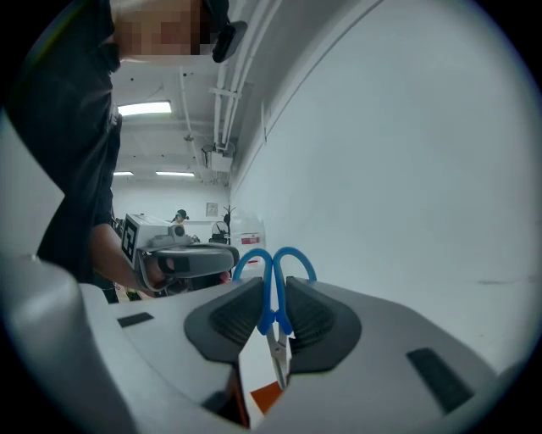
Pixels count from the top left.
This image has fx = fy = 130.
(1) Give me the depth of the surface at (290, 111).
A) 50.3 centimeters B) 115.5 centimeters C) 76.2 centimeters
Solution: C
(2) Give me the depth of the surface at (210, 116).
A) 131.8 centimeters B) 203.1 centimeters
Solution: B
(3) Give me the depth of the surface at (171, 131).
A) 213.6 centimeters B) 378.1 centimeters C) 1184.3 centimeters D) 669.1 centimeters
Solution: A
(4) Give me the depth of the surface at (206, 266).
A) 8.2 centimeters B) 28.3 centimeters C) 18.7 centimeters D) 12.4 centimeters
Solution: D
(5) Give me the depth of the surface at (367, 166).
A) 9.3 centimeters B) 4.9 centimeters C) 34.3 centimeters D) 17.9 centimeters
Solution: C
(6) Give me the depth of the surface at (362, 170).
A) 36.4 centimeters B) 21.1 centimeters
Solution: A
